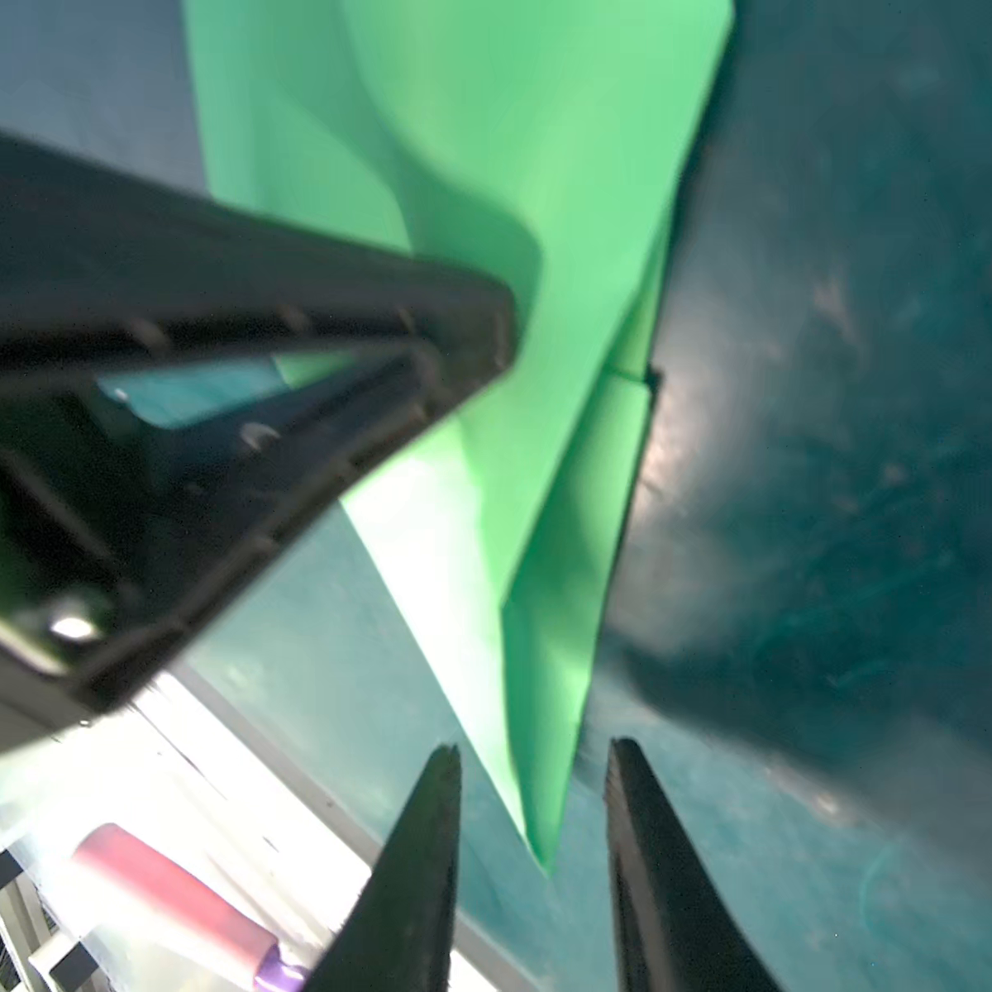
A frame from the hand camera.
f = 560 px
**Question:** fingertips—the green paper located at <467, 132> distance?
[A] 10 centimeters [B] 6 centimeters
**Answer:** [A] 10 centimeters

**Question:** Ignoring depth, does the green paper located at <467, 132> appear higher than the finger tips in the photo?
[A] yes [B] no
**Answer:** [A] yes

